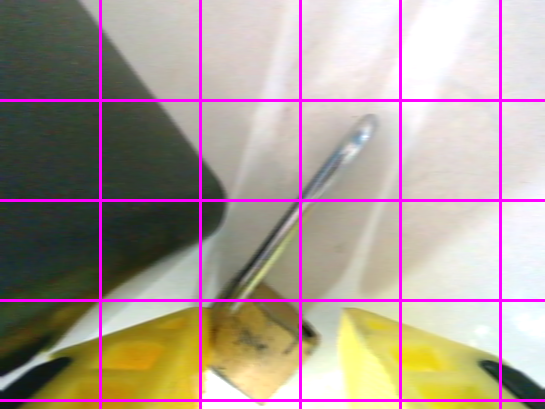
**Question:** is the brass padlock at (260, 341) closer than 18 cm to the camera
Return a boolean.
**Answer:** True

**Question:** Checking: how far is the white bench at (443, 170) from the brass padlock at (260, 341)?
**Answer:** Approximately 6.6 cm

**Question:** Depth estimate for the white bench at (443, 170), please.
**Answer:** Approximately 8.5 cm

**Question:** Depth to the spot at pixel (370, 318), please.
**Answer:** Approximately 8.3 cm

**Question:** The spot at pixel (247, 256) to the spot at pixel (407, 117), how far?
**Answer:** Approximately 5.9 cm

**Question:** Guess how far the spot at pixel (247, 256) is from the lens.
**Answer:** Approximately 10.1 cm

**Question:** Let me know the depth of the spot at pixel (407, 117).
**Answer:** Approximately 8.5 cm

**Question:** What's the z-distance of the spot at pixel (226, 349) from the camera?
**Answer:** Approximately 9.1 cm

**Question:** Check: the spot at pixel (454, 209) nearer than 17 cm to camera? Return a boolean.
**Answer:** True

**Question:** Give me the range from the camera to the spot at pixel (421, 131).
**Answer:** Approximately 8.5 cm

